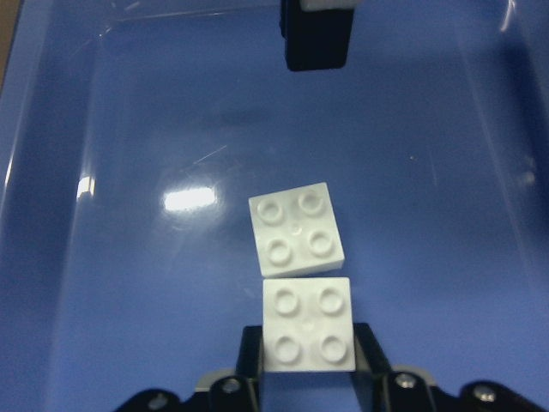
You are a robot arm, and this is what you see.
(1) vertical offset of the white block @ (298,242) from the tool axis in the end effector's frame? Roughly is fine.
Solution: 0.04 m up
